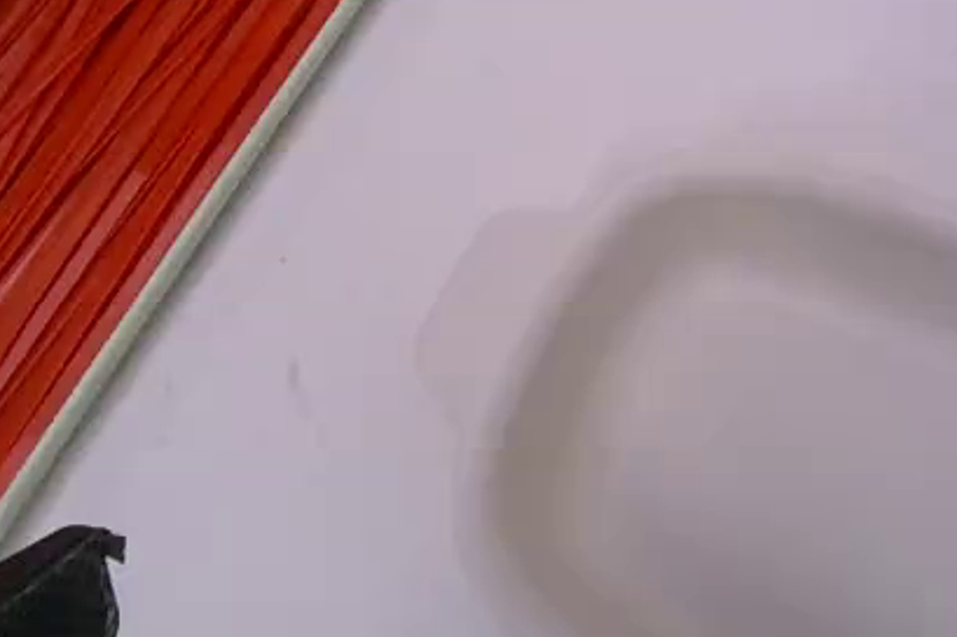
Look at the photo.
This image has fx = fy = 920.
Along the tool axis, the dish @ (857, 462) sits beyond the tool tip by 5.0 in.
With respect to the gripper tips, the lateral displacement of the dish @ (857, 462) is 3.2 in right.
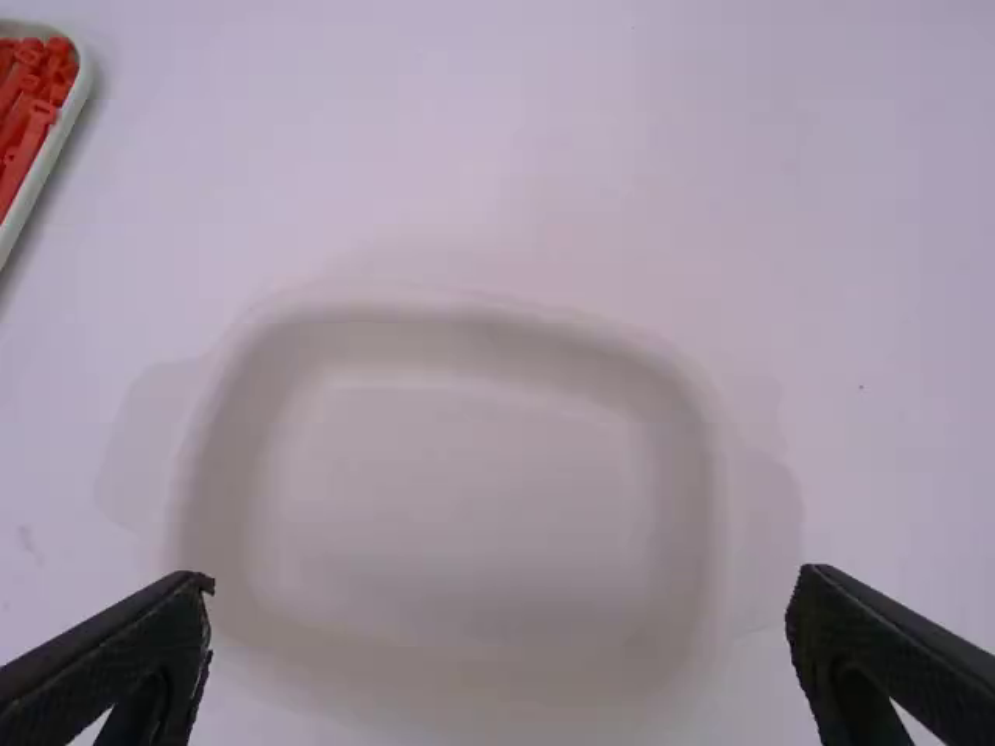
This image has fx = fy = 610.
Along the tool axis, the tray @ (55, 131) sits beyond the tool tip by 9.2 in.
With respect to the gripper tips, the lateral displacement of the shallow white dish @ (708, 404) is 2.9 in right.
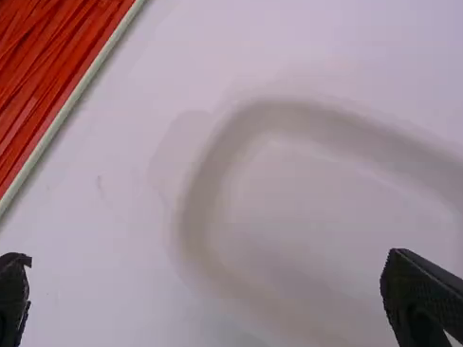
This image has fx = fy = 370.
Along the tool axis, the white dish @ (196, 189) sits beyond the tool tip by 5.1 in.
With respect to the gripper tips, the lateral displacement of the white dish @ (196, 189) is 0.3 in left.
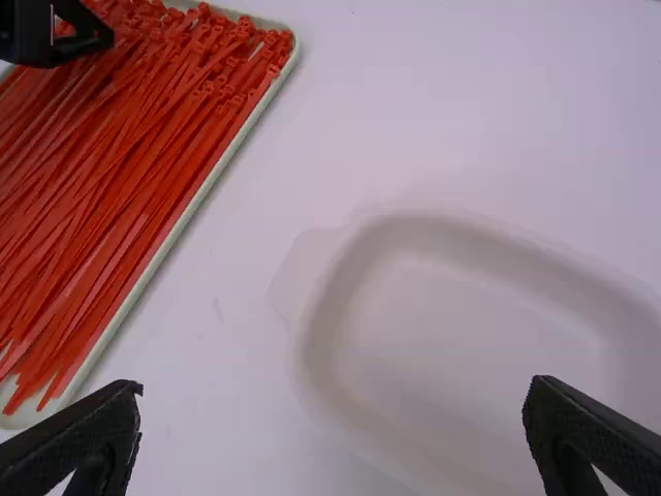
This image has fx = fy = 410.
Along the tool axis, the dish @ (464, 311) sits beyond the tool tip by 5.7 in.
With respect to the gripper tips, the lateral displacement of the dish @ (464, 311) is 3.2 in right.
